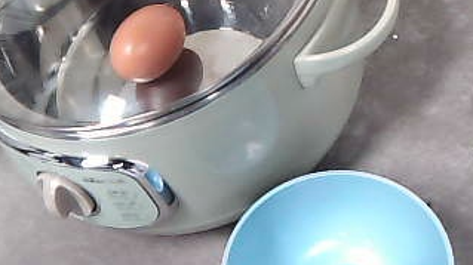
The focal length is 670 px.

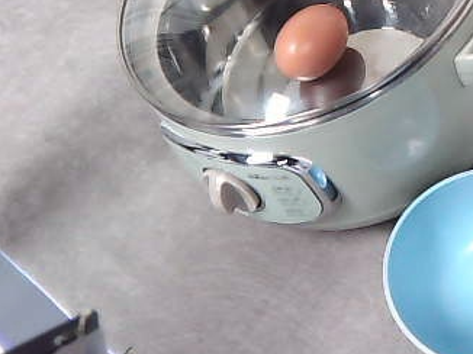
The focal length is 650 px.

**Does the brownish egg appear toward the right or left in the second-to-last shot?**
left

